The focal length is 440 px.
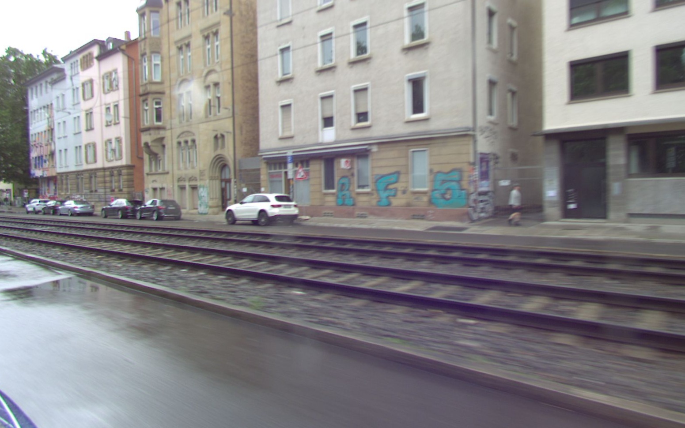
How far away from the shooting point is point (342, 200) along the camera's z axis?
24157 millimetres

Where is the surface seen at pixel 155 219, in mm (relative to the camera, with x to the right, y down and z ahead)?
(-12601, 342, 30365)

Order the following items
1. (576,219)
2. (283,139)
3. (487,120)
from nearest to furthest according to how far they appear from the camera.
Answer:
(576,219), (487,120), (283,139)

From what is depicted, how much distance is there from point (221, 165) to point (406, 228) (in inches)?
690

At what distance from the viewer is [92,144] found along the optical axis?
152 feet

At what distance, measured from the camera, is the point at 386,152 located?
21996 mm

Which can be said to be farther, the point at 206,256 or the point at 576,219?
the point at 576,219

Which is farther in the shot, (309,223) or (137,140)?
(137,140)

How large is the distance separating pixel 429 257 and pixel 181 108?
102 feet

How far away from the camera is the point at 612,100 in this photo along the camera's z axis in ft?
55.6

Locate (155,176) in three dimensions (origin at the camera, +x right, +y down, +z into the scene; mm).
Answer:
(-15875, -3102, 37929)

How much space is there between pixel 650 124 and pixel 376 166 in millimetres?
11770

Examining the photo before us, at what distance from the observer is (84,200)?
48934 mm

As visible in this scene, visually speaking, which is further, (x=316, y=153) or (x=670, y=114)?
(x=316, y=153)

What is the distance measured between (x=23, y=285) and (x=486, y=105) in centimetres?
1876

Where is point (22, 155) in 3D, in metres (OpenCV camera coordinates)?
(-47.97, -8.68, 67.52)

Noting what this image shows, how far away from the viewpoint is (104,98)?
44.4m

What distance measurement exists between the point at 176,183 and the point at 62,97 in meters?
27.8

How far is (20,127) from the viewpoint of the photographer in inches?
2684

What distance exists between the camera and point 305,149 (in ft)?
83.7

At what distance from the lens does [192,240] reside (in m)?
15.0

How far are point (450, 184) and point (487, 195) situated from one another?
88.5 inches

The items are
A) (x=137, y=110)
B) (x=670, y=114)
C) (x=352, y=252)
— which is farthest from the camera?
(x=137, y=110)
